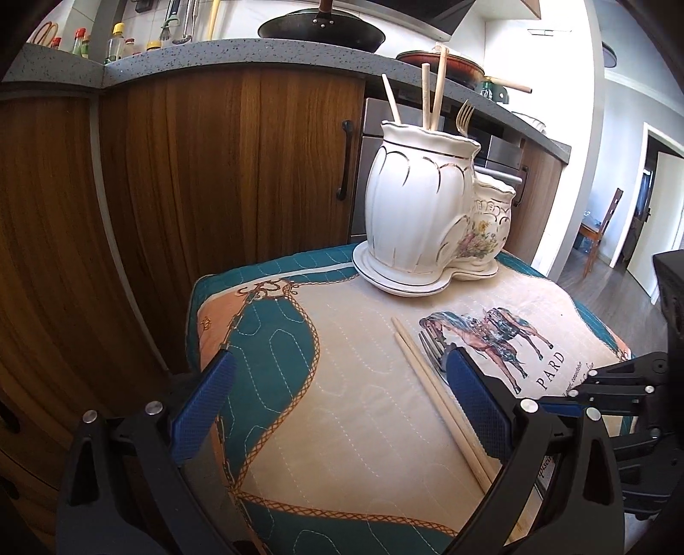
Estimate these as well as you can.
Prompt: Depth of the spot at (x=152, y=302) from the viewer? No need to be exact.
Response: I'd estimate 434 millimetres.

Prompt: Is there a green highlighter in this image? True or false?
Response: False.

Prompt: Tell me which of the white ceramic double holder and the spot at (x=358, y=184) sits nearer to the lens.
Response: That's the white ceramic double holder.

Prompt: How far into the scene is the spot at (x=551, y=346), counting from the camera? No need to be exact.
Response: Roughly 195 millimetres.

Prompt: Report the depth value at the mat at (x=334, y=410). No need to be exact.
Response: The depth is 143 millimetres.

